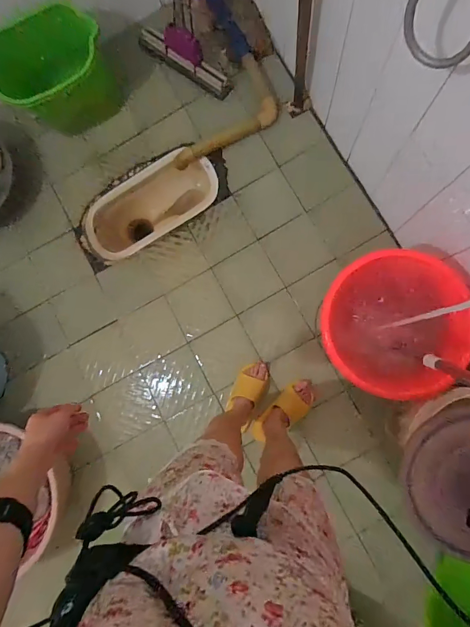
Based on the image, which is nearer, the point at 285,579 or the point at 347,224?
the point at 285,579

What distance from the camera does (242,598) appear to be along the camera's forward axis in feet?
0.79

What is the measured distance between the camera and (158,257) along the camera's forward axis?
1.33 m

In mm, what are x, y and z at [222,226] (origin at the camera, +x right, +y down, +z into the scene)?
(-45, -321, 1289)

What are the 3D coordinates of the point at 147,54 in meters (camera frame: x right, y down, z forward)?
(-0.330, -0.985, 1.315)

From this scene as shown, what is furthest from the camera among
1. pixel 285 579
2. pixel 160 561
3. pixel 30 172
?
pixel 30 172

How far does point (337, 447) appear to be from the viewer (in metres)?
1.14

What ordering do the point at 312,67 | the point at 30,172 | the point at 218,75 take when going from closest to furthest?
the point at 312,67, the point at 218,75, the point at 30,172

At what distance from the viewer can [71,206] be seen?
1.42 meters

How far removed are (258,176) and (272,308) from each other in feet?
1.59

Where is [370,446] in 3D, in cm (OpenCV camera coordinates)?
(42.1, 40.8, 111.6)

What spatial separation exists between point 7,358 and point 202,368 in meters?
0.69

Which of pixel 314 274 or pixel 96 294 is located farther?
pixel 96 294

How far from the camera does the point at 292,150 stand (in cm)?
124.1

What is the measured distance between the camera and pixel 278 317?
48.69 inches

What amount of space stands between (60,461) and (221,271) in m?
0.81

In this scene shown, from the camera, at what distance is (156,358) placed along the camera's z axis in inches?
51.40

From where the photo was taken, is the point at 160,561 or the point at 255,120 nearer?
the point at 160,561

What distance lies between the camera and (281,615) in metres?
0.24

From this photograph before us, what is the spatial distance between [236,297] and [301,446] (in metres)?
0.54

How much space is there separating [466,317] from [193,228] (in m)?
0.91

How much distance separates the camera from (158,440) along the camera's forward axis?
1332 mm

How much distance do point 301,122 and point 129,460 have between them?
1.34 meters
